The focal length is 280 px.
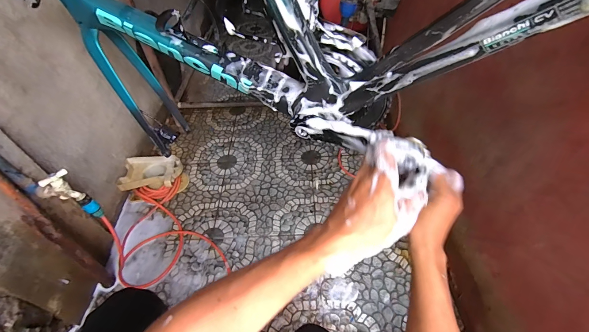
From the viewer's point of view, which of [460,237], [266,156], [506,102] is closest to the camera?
[506,102]

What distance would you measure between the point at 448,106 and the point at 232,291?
0.84 metres

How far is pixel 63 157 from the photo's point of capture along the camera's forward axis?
0.89 metres

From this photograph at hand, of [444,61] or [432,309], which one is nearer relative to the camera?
[444,61]

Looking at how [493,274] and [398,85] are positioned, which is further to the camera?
[493,274]

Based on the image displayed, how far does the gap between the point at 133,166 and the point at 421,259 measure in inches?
46.59

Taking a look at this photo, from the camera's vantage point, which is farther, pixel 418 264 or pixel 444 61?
pixel 418 264

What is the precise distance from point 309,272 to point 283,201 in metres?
0.86

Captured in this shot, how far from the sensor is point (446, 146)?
87.7 centimetres

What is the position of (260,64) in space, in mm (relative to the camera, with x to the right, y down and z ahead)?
(-62, -183, 507)

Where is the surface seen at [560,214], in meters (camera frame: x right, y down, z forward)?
(0.487, 0.088, 0.515)

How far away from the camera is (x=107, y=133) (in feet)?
3.60

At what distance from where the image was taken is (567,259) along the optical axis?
1.672 feet

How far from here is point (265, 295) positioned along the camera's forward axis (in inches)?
11.80

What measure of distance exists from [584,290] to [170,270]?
106.6 cm

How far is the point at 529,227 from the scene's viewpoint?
58.6 cm

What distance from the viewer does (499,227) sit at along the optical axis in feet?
2.22

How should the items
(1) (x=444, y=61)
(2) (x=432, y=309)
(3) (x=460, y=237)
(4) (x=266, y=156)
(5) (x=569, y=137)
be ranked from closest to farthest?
(1) (x=444, y=61) → (2) (x=432, y=309) → (5) (x=569, y=137) → (3) (x=460, y=237) → (4) (x=266, y=156)

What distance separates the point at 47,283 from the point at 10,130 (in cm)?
42.4

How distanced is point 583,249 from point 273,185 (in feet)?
3.08

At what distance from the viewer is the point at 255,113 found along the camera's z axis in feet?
5.03

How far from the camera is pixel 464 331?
2.643ft

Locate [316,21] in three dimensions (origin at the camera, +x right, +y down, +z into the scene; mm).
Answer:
(32, -204, 397)
